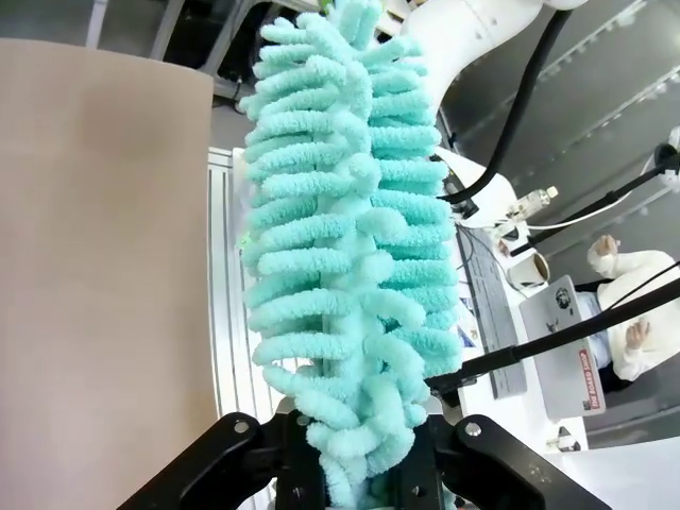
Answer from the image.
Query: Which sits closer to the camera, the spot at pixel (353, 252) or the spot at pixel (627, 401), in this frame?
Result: the spot at pixel (353, 252)
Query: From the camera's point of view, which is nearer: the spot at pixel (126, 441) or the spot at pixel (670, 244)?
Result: the spot at pixel (126, 441)
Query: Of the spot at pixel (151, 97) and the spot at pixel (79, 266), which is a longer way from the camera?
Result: the spot at pixel (151, 97)
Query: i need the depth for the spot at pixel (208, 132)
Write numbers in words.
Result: sixty centimetres
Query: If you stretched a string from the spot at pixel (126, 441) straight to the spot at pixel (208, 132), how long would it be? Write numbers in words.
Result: forty-nine centimetres
